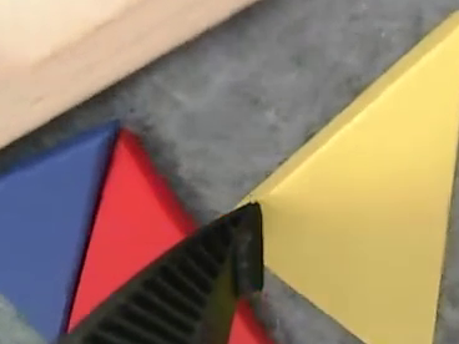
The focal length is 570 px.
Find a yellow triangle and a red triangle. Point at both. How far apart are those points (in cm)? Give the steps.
Yellow triangle: at (357, 206), depth: about 13.1 cm
Red triangle: at (141, 221), depth: about 13.2 cm
Offset in the image plane: about 5.0 cm
Depth offset = 13.2 - 13.1 = 0.1 cm
Total distance = sqrt(offset in the image plane^2 + depth offset^2) = sqrt(5.0^2 + 0.1^2) = 5.0 cm
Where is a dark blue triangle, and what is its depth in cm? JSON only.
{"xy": [21, 224], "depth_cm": 13.0}
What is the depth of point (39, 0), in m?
0.115
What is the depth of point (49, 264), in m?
0.135
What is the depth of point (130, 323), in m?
0.090
